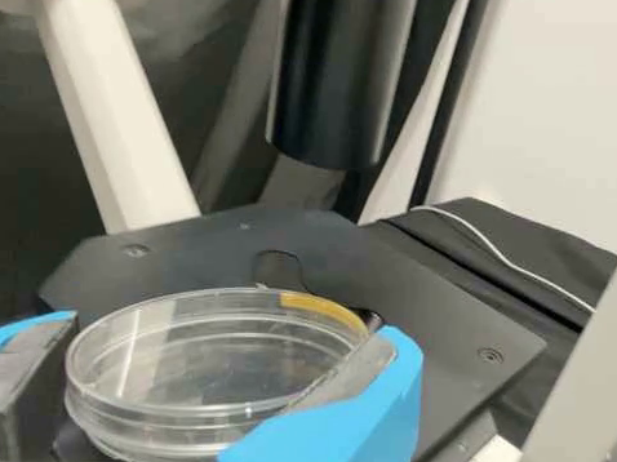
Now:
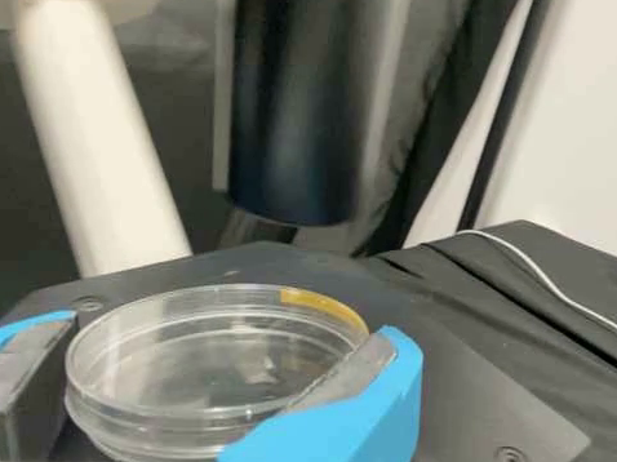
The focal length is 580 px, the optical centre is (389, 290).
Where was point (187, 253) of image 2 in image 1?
[198, 214]
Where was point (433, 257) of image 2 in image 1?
[393, 232]
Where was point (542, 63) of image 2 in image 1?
[481, 50]
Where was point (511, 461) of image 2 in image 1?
[489, 357]
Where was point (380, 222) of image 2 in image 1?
[332, 204]
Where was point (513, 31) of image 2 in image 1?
[453, 20]
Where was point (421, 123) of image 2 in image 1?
hidden
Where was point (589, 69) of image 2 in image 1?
[523, 55]
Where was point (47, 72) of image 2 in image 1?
[77, 56]
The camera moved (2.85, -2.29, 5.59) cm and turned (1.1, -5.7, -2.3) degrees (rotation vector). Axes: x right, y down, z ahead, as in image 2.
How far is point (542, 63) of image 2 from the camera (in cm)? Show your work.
In image 1: (481, 50)
Lens distortion: small
Corrected for the turn = (481, 50) rotated by (-1.1, 5.7, 2.3) degrees = (550, 63)
Parallax in x = 550 - 542 = 8 px, too small to triangulate
Depth by eye ≈ 86.3 cm
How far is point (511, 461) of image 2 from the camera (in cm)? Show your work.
In image 1: (489, 357)
Lens distortion: small
Corrected for the turn = (489, 357) rotated by (-1.1, 5.7, 2.3) degrees = (547, 375)
Parallax in y = 375 - 461 = -86 px
Pixels from centre = 375 - 290 = 85 px
Depth = (focal length · move down - pixels from centre · move ahead) / parallax = (580 · (-2.29) - 85 · 5.59) / (-86) = (-1328.2 - 475.15) / (-86) = -1803.35 / (-86) = 21.0 cm
